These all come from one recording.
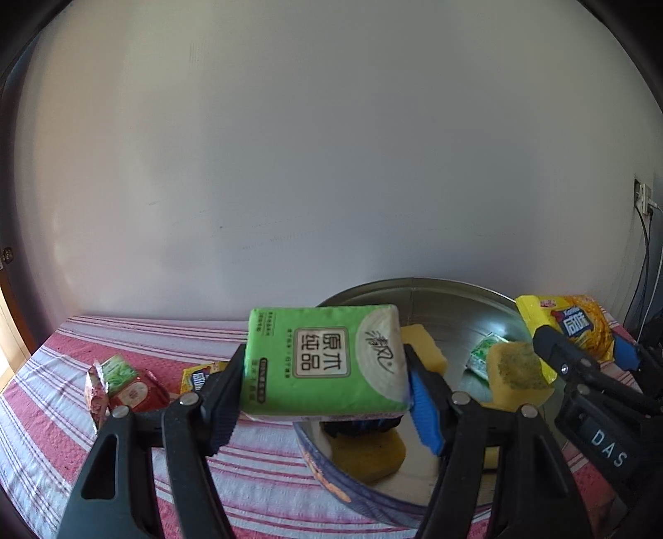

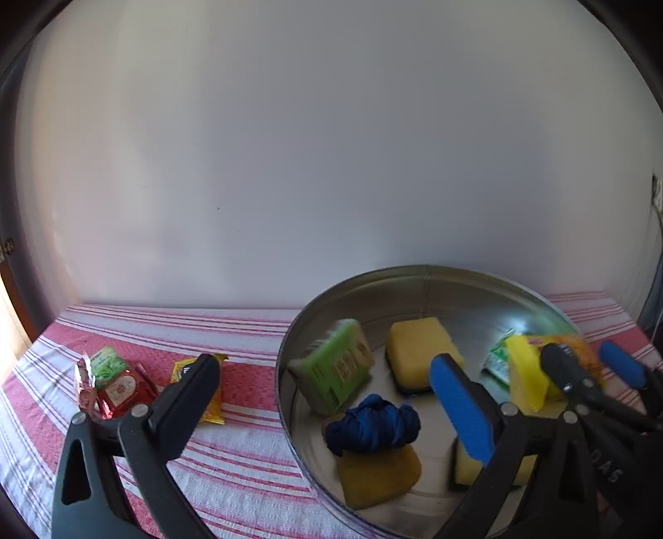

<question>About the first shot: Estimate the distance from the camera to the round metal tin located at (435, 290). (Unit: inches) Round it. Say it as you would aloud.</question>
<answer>Twelve inches.</answer>
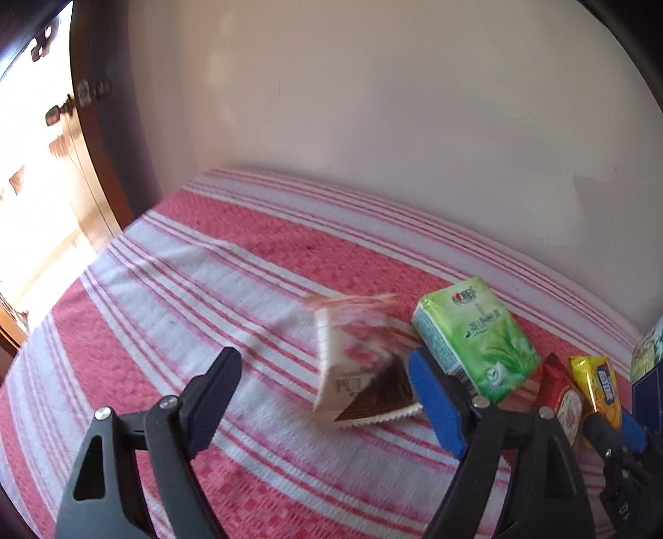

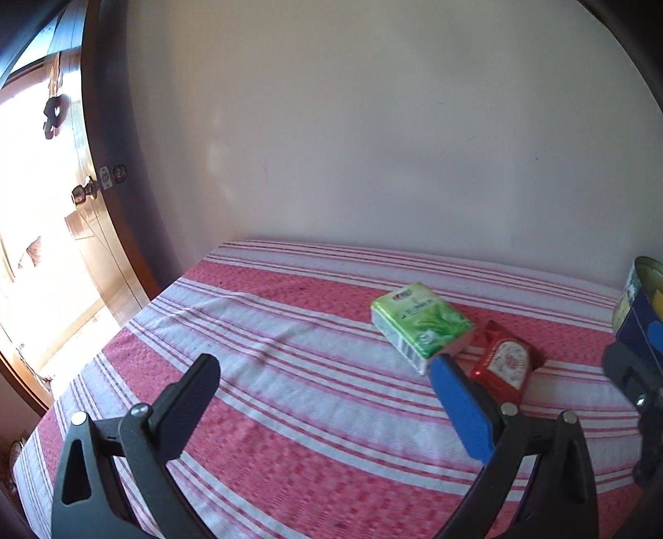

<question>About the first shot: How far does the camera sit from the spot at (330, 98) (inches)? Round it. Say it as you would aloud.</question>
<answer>Nine inches.</answer>
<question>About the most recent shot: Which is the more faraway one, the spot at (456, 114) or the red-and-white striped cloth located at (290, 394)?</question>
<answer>The spot at (456, 114).</answer>
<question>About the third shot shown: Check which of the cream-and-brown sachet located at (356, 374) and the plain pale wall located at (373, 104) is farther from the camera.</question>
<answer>The plain pale wall.</answer>
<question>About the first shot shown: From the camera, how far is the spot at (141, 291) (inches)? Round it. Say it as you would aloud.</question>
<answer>Fourteen inches.</answer>
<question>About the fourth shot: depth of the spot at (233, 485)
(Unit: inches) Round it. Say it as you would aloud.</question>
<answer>Four inches.</answer>
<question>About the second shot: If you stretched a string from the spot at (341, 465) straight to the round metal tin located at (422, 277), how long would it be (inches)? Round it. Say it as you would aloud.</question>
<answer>Eight inches.</answer>
